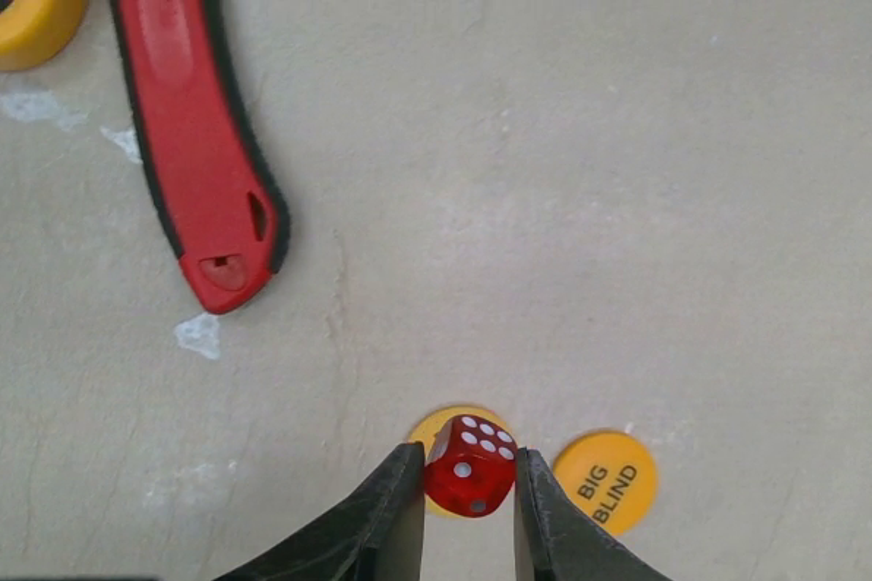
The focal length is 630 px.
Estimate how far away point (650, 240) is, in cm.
25.6
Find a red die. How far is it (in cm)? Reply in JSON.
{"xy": [470, 464], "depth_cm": 12.8}
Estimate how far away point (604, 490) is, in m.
0.273
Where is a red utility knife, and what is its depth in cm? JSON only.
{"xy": [217, 196], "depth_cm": 20.3}
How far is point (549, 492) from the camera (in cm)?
11.0
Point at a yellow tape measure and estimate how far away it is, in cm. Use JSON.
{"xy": [0, 35], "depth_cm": 18.4}
